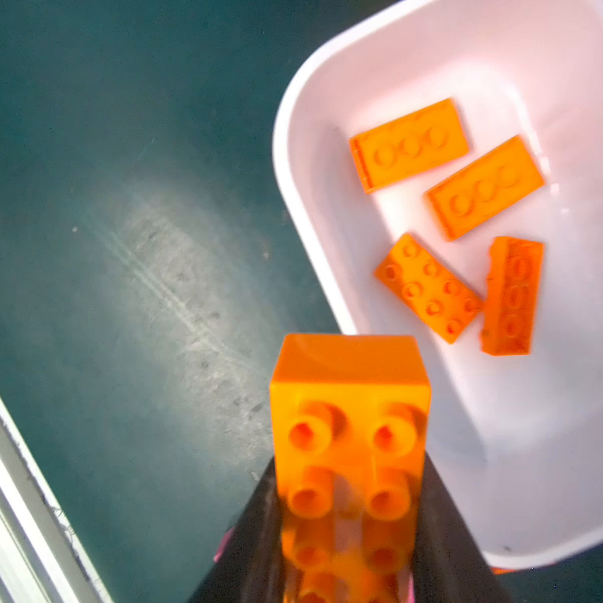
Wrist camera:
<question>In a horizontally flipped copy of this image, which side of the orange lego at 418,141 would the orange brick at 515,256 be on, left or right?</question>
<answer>Left.</answer>
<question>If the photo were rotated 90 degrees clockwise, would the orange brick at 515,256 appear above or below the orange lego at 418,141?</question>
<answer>Below.</answer>
